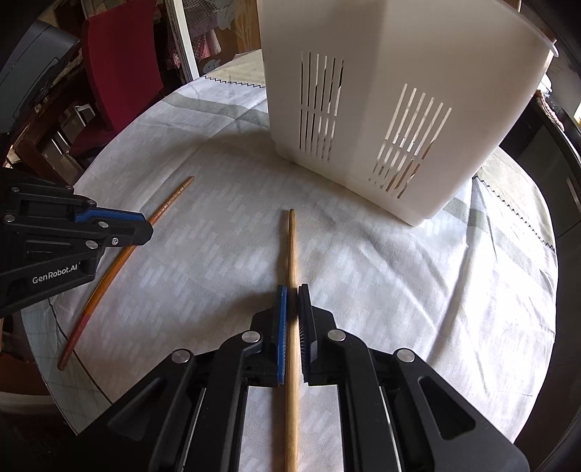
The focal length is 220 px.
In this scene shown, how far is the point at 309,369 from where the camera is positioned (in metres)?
0.064

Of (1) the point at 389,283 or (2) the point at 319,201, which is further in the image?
(2) the point at 319,201

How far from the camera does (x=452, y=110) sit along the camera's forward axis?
0.212 ft

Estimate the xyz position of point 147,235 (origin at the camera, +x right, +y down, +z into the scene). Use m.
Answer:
(-0.104, -0.003, 0.141)

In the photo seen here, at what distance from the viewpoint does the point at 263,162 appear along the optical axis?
173 millimetres

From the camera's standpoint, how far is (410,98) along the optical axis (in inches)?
2.92

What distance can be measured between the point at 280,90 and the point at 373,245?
0.116 metres

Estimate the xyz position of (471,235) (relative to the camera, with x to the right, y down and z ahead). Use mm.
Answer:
(156, -4, 143)

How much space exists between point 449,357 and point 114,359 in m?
0.235

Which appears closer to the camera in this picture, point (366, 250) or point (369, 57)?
point (369, 57)

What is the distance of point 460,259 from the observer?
13.5 centimetres

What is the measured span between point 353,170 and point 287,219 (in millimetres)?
56

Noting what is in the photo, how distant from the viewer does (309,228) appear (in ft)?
0.485

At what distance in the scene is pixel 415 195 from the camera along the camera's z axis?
4.77 inches

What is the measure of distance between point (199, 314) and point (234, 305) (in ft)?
0.076

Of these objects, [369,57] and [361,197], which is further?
[361,197]

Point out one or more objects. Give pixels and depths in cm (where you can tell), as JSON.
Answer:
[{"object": "pale wooden chopstick", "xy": [291, 250], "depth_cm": 13.7}, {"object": "red-cushioned chair", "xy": [120, 69]}, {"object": "white slotted utensil holder", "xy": [392, 101], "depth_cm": 8.2}]

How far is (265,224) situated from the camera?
0.491 ft
